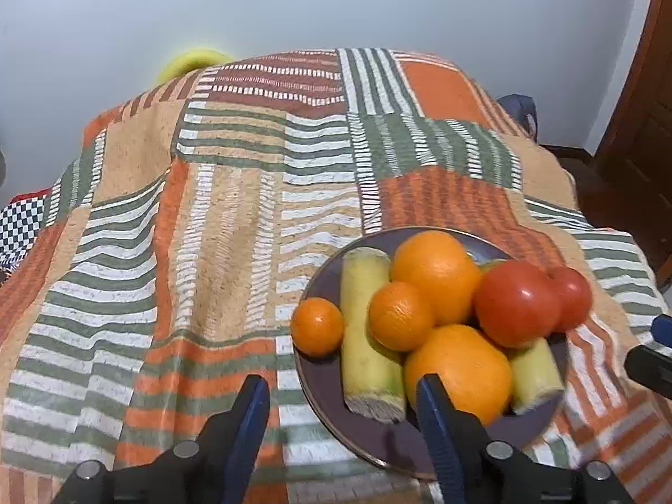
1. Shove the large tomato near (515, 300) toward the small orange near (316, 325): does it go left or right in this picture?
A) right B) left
B)
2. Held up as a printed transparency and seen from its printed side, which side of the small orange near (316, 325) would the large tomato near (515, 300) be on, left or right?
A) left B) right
B)
